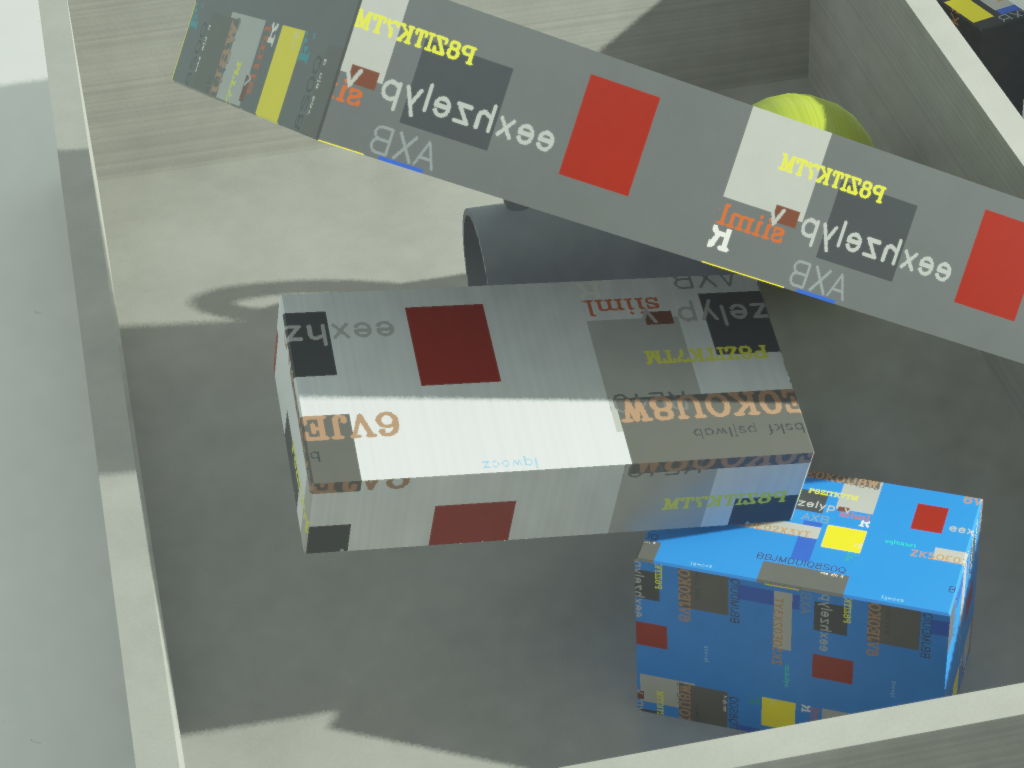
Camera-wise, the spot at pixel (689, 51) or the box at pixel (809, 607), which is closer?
That would be the box at pixel (809, 607).
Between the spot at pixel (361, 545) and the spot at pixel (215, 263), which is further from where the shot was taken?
the spot at pixel (215, 263)
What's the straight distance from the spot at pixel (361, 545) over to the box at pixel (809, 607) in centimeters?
They're about 16.1 centimeters apart.
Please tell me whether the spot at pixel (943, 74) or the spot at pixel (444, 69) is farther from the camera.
It would be the spot at pixel (943, 74).
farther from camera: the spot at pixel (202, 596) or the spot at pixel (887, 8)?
The spot at pixel (887, 8) sits farther back.
